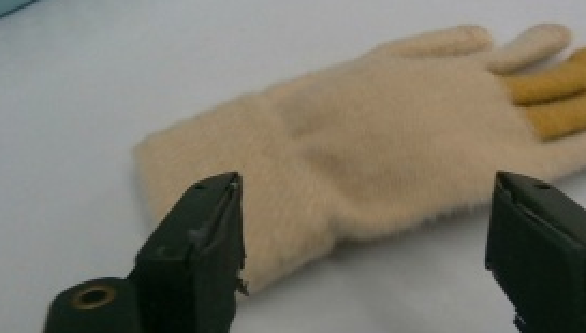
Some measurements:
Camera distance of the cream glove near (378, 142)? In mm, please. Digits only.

151

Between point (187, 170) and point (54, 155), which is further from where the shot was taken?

point (54, 155)

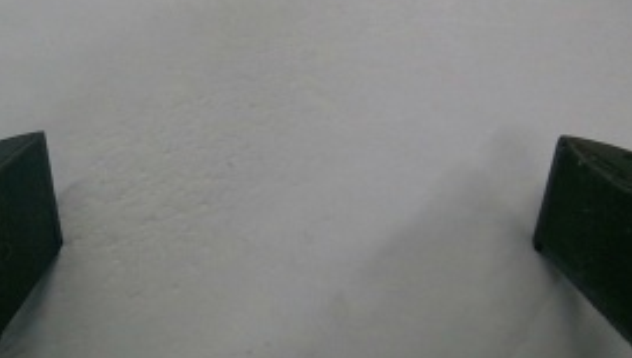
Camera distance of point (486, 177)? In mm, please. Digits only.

108

